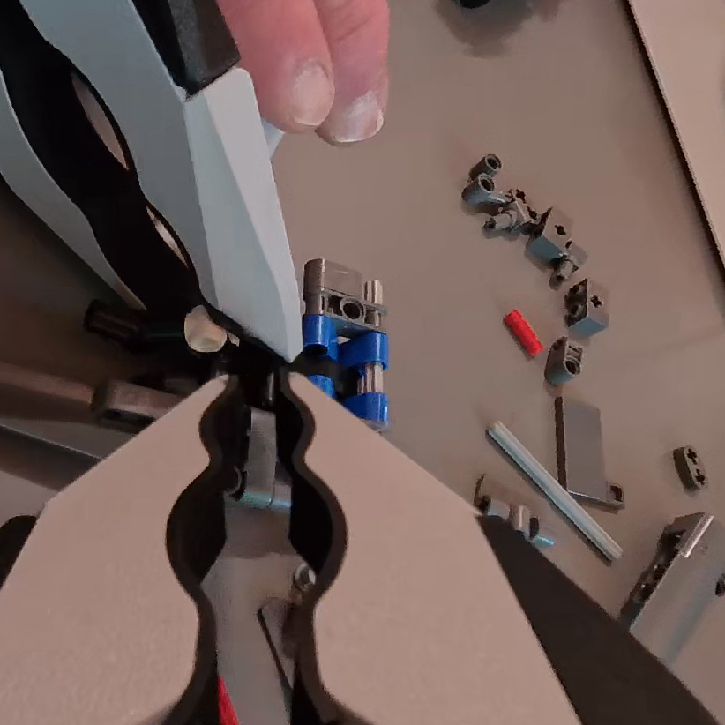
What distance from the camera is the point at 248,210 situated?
0.448 ft

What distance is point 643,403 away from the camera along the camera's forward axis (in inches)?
10.21

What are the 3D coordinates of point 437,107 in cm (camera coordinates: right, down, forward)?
(2.3, -8.5, 26.6)

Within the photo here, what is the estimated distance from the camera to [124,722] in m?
0.061

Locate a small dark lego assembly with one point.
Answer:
[260, 458]

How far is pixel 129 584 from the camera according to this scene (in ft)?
0.254

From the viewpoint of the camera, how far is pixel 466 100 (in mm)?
276

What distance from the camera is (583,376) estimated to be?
0.818 ft

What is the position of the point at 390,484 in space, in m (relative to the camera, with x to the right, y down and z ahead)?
(0.003, 0.018, 0.100)

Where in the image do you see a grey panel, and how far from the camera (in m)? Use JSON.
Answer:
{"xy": [682, 582], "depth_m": 0.215}

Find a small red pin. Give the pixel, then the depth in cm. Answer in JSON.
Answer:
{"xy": [523, 332], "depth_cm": 23.7}

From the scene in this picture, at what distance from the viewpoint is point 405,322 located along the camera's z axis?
0.718 feet

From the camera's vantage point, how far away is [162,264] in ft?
0.534
